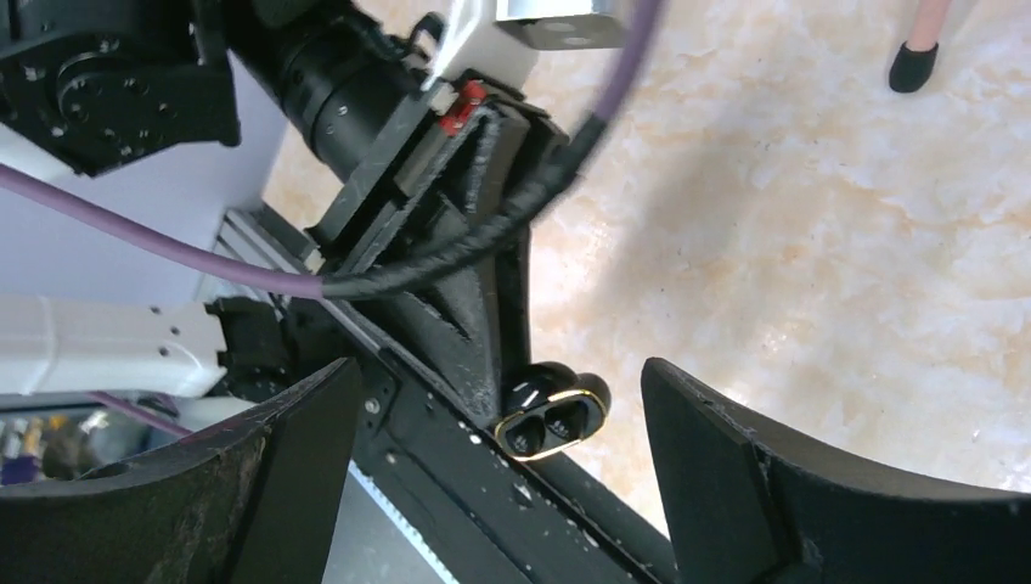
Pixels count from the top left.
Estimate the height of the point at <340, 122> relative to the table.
Around 24.5 centimetres
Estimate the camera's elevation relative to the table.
Around 37.4 centimetres
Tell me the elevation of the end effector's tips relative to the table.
Around 25.0 centimetres
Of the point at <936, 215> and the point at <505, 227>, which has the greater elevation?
The point at <505, 227>
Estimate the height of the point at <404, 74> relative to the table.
Around 22.7 centimetres
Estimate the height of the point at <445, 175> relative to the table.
Around 23.6 centimetres
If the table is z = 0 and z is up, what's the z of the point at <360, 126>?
Around 24.2 centimetres
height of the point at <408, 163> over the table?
Around 24.0 centimetres
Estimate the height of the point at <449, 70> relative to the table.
Around 24.6 centimetres
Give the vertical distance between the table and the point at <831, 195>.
Around 0.0 centimetres
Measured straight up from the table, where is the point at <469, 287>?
Around 21.6 centimetres
